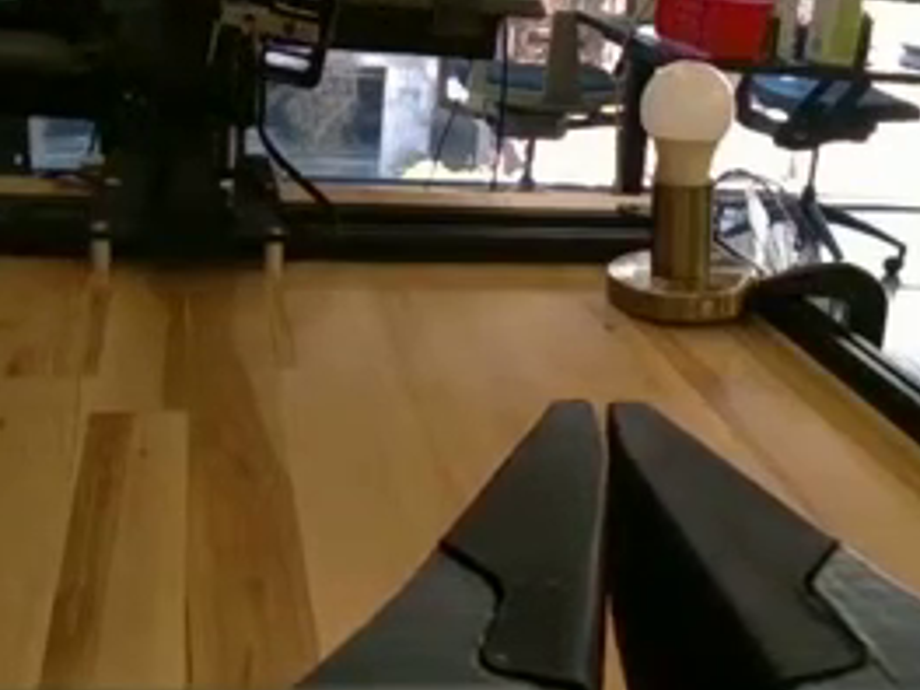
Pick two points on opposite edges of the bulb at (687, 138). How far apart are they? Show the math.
Physical size ~ 7.7 cm
Opposite edges: (687, 61), (687, 183)
Size in pixels = 183 - 61 = 122 px
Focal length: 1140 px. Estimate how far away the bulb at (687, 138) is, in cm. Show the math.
Depth = focal length * physical size / size in pixels = 1140 * 7.7 / 122 = 72.0 cm
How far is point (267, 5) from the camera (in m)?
0.575
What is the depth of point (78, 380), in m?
0.556
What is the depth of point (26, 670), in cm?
35.8
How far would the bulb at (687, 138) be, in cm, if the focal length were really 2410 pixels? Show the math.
Depth = focal length * physical size / size in pixels = 2410 * 7.7 / 122 = 152.1 cm
